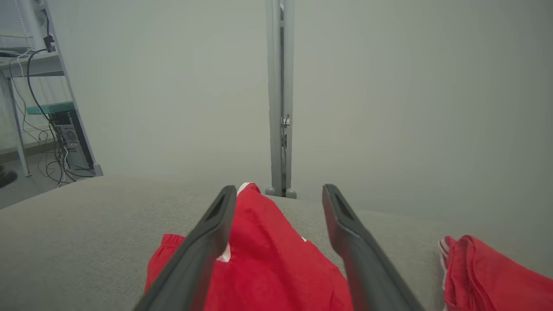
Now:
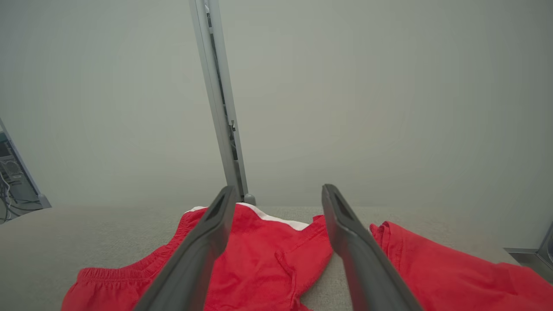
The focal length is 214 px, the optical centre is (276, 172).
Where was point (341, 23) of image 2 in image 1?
[419, 27]
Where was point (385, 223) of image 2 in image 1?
[468, 238]
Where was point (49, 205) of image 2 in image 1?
[101, 174]
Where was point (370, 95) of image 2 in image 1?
[438, 103]
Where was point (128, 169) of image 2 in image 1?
[180, 150]
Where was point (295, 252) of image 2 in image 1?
hidden
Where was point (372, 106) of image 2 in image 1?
[439, 115]
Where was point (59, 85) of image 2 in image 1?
[129, 63]
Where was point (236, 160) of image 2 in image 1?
[283, 156]
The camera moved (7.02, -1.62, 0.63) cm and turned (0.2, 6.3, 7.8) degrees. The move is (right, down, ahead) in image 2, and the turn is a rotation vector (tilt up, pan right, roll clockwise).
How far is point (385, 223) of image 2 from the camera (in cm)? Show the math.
Same point in image 1: (468, 238)
Lens distortion: small
Without the rotation = (468, 238) rotated by (-0.2, -6.3, -7.8) degrees = (436, 210)
Shift in x = 436 − 385 = 51 px
Pixels from centre = 436 − 276 = 160 px
Depth = (focal length × move right − pixels from centre × move ahead) ÷ shift = (214 × 7.02 − 160 × 0.63) ÷ 51 = (1502.28 − 100.8) ÷ 51 = 1401.48 ÷ 51 = 27.5 cm
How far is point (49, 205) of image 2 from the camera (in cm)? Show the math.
Same point in image 1: (101, 174)
Lens distortion: too large to triangulate
Estimated depth ≈ 94.7 cm
